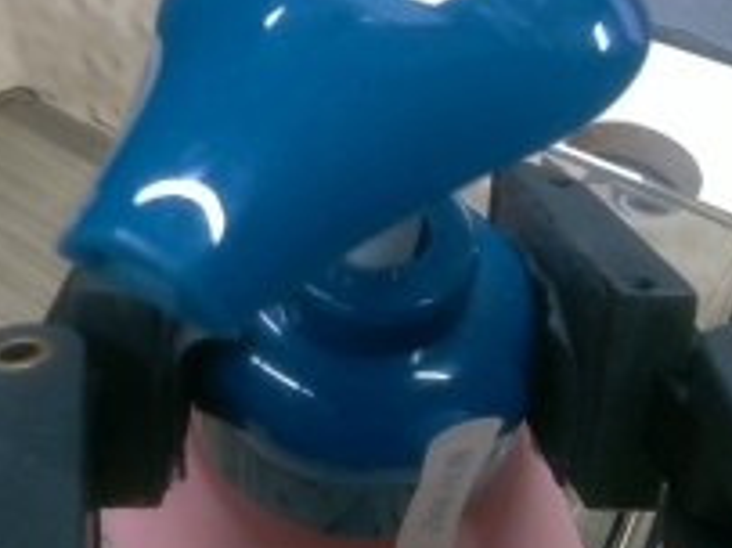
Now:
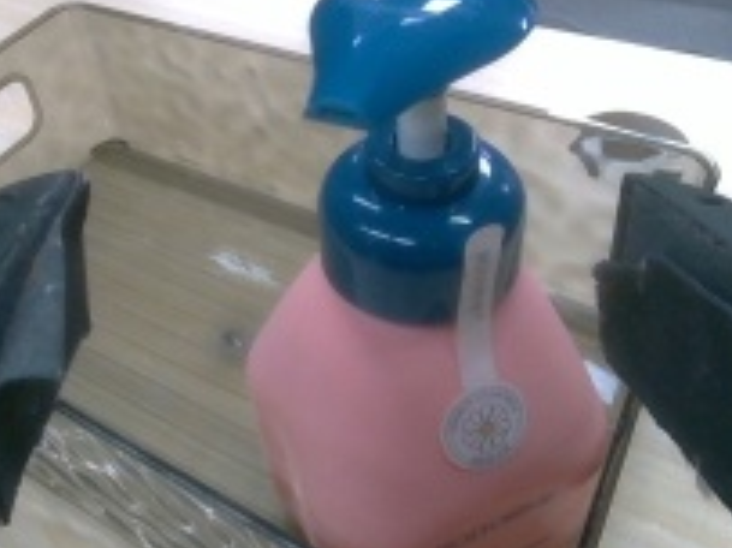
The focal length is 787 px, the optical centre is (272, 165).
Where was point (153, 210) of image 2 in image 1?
[54, 184]
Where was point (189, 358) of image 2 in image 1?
hidden
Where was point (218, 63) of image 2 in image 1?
[144, 15]
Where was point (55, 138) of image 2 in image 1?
out of view
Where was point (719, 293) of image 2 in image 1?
on the gripper
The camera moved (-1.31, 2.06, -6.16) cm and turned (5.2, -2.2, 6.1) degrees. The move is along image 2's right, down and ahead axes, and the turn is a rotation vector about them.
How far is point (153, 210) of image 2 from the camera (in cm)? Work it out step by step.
Match in image 1: (54, 184)
Lens distortion: small
With the camera's turn undone = (54, 184) rotated by (-5.2, 2.2, -6.1) degrees = (92, 277)
Disparity in y = 277 - 210 = 67 px
Pixels from centre = 277 - 165 = 112 px
Depth = (focal length * move down - pixels from centre * move ahead) / disparity = (787 * 2.06 - 112 * (-6.16)) / 67 = (1621.22 - (-689.92)) / 67 = 2311.14 / 67 = 34.5 cm
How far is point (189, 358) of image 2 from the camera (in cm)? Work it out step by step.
Match in image 1: hidden, so can't triangulate
Estimated depth: about 28.4 cm
